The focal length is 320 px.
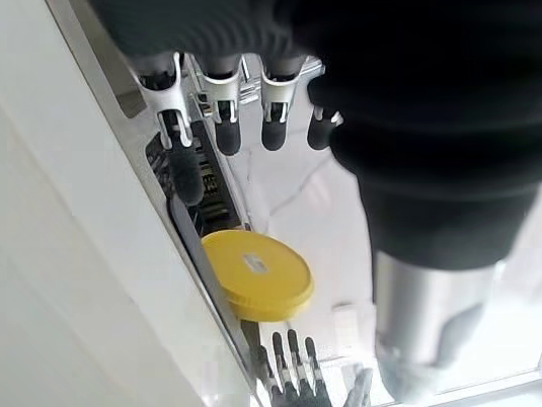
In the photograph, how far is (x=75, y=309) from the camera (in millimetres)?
171

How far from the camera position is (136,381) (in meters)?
0.20

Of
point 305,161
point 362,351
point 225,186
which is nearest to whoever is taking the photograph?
point 225,186

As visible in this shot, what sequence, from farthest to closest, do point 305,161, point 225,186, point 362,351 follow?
point 362,351
point 305,161
point 225,186

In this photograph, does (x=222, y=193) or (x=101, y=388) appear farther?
(x=222, y=193)

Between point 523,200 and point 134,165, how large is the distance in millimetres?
215

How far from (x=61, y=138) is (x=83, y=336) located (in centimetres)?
11.1

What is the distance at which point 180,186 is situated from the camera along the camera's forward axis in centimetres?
14.4

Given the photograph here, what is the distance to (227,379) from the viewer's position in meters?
0.29

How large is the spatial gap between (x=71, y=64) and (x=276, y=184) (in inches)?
24.47

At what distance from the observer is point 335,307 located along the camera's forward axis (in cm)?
99.8

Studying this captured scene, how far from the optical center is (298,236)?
86.4 centimetres

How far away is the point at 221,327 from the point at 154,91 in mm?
245

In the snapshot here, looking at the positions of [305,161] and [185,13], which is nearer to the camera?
[185,13]

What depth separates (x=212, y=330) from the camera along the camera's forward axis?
0.28 metres

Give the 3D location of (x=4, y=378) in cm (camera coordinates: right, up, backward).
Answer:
(-16.2, -10.6, -18.6)

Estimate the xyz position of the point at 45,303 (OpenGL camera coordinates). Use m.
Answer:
(-0.118, -0.052, -0.163)

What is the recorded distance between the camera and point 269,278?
447 mm

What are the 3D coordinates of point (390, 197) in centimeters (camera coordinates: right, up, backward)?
(2.2, 0.1, -5.8)

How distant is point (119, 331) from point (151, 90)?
0.15 metres

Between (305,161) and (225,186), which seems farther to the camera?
(305,161)

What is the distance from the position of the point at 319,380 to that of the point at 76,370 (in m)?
0.28

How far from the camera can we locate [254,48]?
0.234ft
